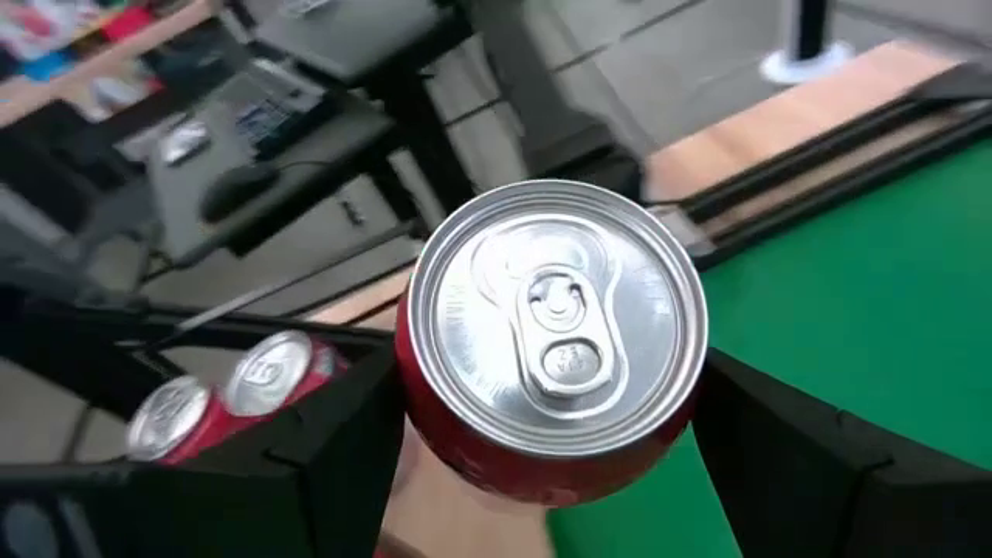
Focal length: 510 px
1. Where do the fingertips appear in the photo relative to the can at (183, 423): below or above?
In the photo, the fingertips are above the can at (183, 423).
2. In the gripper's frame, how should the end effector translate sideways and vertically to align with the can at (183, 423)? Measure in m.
Move 0.183m to the left and 0.111m down.
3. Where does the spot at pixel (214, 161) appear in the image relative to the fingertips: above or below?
The spot at pixel (214, 161) appears above the fingertips in the image.
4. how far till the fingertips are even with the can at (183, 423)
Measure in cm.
Looks like 12.8cm.
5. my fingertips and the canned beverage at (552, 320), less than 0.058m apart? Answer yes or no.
Yes
